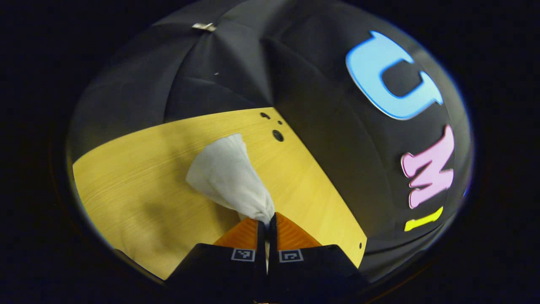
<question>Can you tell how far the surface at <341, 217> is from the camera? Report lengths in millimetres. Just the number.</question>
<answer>445</answer>
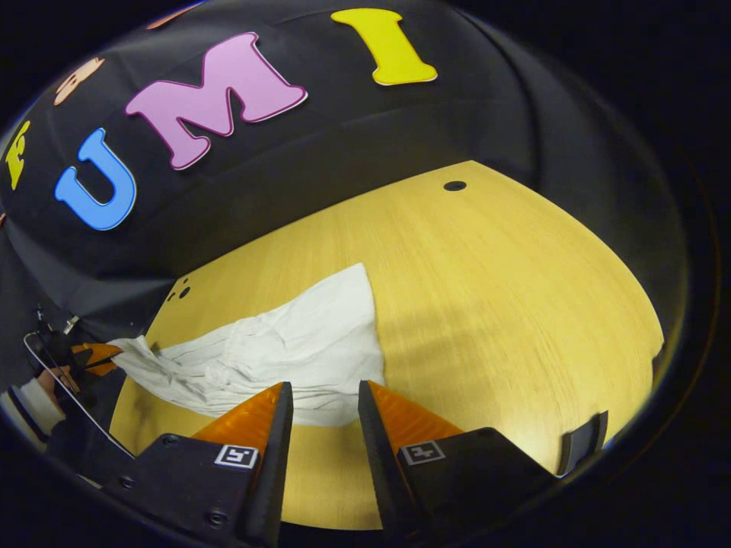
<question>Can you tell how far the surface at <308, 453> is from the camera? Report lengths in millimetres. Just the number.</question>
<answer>193</answer>
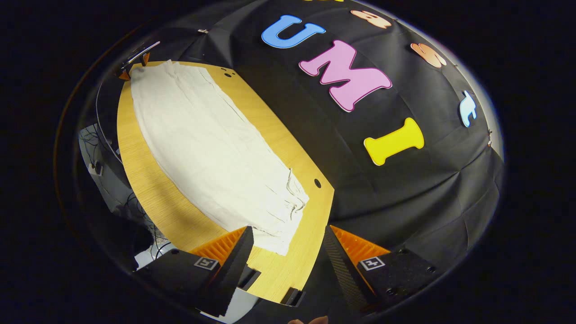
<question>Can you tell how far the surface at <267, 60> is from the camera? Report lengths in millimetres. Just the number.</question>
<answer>625</answer>
